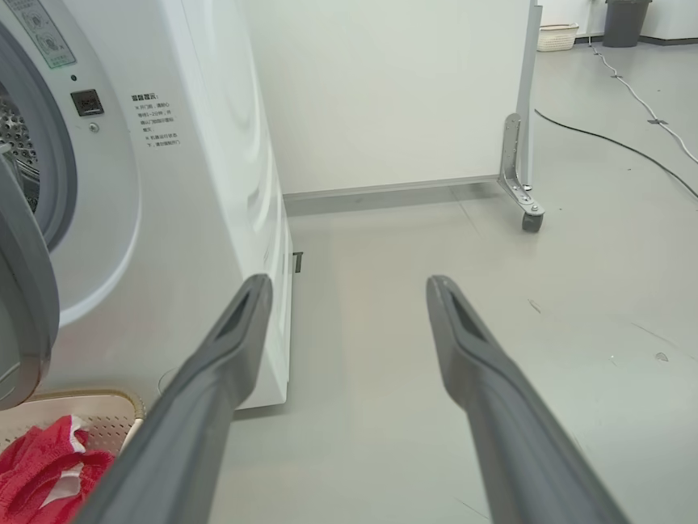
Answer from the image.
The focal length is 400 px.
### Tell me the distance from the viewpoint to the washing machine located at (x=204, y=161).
Estimated at 348 millimetres.

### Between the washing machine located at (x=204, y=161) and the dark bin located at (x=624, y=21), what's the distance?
Approximately 3194 millimetres.

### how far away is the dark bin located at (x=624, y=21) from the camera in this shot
It's about 2534 millimetres away.

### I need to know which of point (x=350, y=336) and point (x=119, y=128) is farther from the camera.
Point (x=350, y=336) is farther.

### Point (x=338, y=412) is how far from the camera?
Around 572 millimetres.

